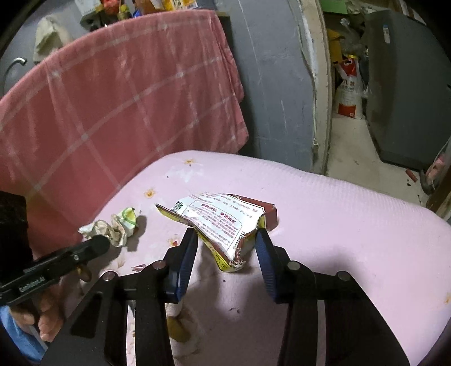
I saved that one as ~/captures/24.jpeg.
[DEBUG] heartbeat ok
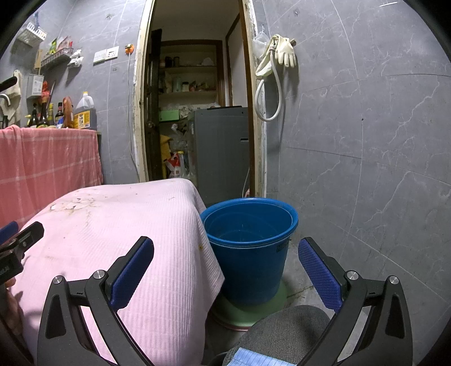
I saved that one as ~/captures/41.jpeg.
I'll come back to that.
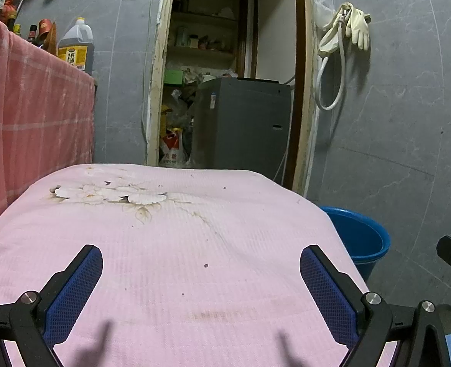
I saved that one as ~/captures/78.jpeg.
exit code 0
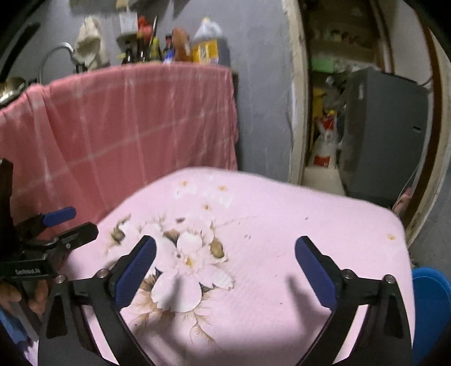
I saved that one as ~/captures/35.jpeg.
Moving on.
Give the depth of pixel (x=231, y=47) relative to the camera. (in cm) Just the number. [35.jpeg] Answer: 50.5
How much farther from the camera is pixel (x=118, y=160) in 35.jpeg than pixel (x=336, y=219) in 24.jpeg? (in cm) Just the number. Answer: 15.4
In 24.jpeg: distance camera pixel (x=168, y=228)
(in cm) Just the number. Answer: 15.7
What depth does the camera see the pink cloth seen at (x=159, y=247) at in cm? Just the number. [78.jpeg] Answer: 19.8
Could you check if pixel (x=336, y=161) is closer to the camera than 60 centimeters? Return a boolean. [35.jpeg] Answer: False
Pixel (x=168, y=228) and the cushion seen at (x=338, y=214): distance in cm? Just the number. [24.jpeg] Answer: 15.5
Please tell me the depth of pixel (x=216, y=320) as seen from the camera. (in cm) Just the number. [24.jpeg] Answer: 9.7
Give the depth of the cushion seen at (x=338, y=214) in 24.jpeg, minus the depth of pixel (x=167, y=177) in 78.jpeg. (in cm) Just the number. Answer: -32.7
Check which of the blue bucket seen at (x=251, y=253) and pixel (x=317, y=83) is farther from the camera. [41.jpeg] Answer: pixel (x=317, y=83)
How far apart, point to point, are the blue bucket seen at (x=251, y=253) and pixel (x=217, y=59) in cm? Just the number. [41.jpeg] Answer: 240.9
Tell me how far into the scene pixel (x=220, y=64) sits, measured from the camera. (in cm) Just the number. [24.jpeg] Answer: 34.2
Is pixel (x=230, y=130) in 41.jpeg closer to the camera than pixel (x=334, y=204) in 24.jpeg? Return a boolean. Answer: False
